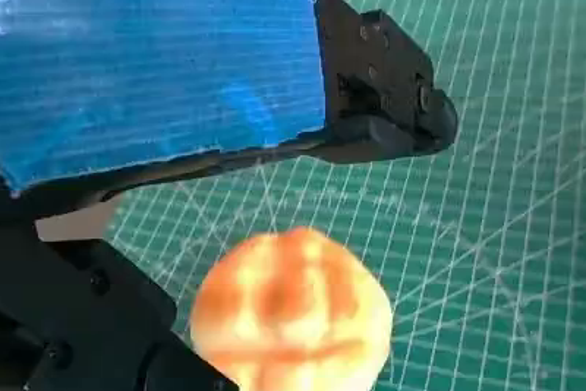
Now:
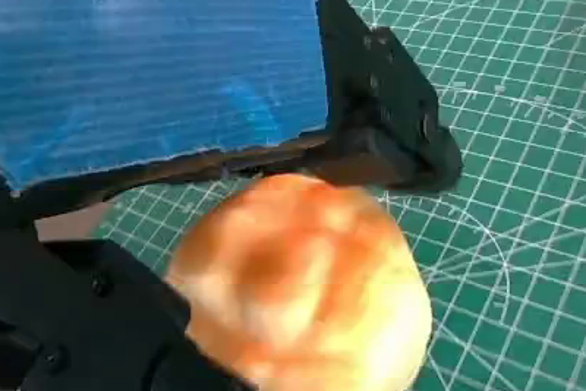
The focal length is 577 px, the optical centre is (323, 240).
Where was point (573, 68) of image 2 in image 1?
[416, 169]
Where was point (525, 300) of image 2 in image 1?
[405, 362]
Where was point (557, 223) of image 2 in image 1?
[420, 298]
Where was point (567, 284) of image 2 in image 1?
[434, 346]
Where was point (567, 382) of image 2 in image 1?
out of view
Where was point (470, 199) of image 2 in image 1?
hidden
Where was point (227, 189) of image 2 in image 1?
hidden
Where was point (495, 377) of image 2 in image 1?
out of view
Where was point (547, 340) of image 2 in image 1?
out of view
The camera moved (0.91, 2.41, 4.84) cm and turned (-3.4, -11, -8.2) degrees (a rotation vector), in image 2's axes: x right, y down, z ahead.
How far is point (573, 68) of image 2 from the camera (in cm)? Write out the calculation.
Same point in image 1: (416, 169)
Lens distortion: small
With the camera's turn undone = (416, 169) rotated by (3.4, 11, 8.2) degrees = (548, 152)
Parallax in y = 152 - 68 = 84 px
Pixels from centre = 152 - 240 = -88 px
Depth = (focal length × move down - pixels from centre × move ahead) / parallax = (577 × 2.41 - (-88) × 4.84) / 84 = (1390.57 - (-425.92)) / 84 = 1816.49 / 84 = 21.6 cm
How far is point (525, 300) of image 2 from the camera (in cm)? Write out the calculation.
Same point in image 1: (405, 362)
Lens distortion: small
With the camera's turn undone = (405, 362) rotated by (3.4, 11, 8.2) degrees = (504, 350)
Parallax in y = 350 - 300 = 50 px
Pixels from centre = 350 - 240 = 110 px
Depth = (focal length × move down - pixels from centre × move ahead) / parallax = (577 × 2.41 - 110 × 4.84) / 50 = (1390.57 - 532.4) / 50 = 858.17 / 50 = 17.2 cm
